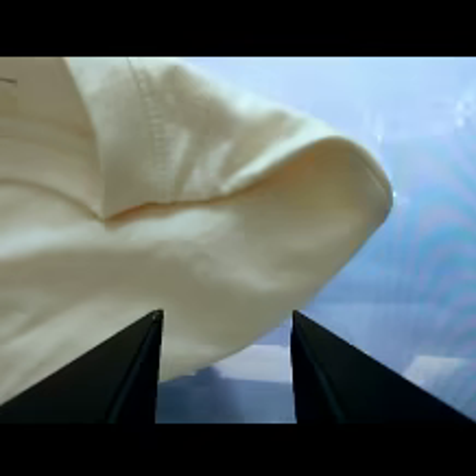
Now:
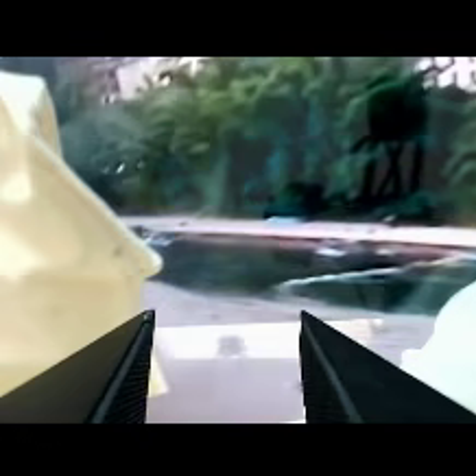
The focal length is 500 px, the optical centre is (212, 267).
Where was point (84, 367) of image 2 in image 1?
on the gripper
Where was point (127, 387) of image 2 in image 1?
on the gripper
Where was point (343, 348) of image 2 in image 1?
on the gripper
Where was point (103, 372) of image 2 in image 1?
on the gripper
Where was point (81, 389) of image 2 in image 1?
on the gripper
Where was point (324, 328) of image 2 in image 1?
on the gripper
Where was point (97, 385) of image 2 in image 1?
on the gripper
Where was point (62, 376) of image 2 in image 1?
on the gripper
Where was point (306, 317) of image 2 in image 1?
on the gripper
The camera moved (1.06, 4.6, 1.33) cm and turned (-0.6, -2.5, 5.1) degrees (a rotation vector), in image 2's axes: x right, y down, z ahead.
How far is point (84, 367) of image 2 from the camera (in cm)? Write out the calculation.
Same point in image 1: it moves with the camera, so can't triangulate
Estimated depth ~ 12.1 cm
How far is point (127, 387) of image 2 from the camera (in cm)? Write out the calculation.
Same point in image 1: it moves with the camera, so can't triangulate
Estimated depth ~ 13.6 cm
